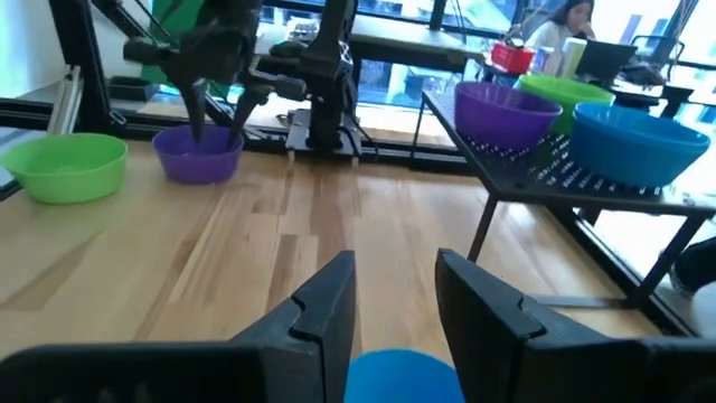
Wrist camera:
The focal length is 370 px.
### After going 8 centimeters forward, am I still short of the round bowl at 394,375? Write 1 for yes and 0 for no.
1

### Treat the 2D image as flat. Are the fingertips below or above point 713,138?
below

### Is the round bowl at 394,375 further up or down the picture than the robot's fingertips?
down

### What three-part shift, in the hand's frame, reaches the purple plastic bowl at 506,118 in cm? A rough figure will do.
right by 13 centimeters / up by 1 centimeter / forward by 28 centimeters

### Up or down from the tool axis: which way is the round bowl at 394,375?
down

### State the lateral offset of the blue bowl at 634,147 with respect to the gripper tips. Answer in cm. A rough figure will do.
right by 23 centimeters

